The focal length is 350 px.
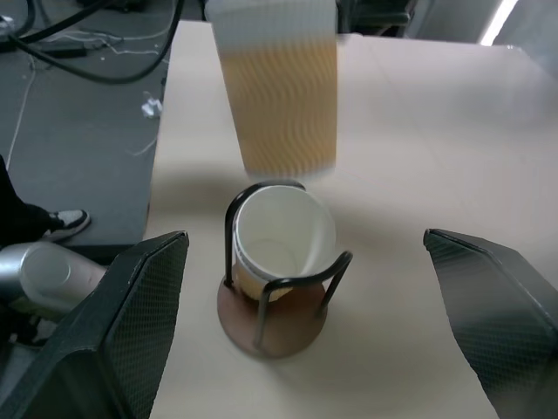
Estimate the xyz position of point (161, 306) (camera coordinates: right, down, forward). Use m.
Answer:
(-0.026, 0.022, 0.079)

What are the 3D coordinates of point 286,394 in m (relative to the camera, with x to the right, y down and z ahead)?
(0.009, 0.151, 0.278)

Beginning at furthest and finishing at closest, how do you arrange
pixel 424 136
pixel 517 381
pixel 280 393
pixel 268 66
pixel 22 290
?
pixel 424 136, pixel 22 290, pixel 280 393, pixel 268 66, pixel 517 381

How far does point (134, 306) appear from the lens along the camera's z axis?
0.214 ft

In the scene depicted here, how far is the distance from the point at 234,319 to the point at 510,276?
0.263 metres

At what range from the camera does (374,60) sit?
0.654 meters

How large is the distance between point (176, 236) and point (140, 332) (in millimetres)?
32

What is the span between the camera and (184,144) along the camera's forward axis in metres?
0.447

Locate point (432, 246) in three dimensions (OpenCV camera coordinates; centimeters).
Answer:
(4.6, 1.1, 9.9)

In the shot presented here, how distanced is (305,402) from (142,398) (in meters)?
0.246

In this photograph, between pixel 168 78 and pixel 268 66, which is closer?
pixel 268 66

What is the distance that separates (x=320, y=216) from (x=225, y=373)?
15.2cm

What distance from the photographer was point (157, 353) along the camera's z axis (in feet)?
0.249

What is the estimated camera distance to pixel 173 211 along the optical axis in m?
0.375

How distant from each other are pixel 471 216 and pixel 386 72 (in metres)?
0.334

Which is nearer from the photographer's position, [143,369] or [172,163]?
[143,369]

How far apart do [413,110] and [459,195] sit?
0.609 ft

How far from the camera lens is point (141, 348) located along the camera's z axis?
68 millimetres

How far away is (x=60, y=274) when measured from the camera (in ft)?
1.412

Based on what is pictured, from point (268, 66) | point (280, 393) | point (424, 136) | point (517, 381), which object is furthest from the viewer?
point (424, 136)

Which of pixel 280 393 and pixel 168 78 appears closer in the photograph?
pixel 280 393

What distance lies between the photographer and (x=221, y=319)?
302 mm

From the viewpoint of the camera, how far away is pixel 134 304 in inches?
2.57
